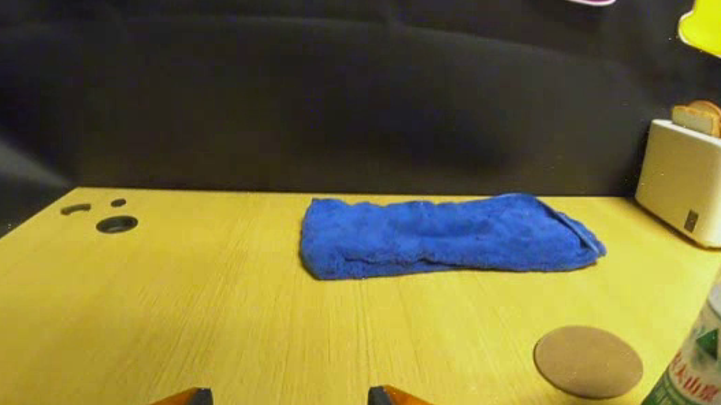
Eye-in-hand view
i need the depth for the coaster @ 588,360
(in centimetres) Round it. roughly 29 centimetres
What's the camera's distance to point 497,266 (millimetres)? roughly 435 millimetres
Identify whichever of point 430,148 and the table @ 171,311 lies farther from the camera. point 430,148
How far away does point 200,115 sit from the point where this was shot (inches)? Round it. roughly 20 inches
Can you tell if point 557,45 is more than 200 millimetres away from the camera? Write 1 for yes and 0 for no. 1
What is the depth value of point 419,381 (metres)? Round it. roughly 0.28 metres
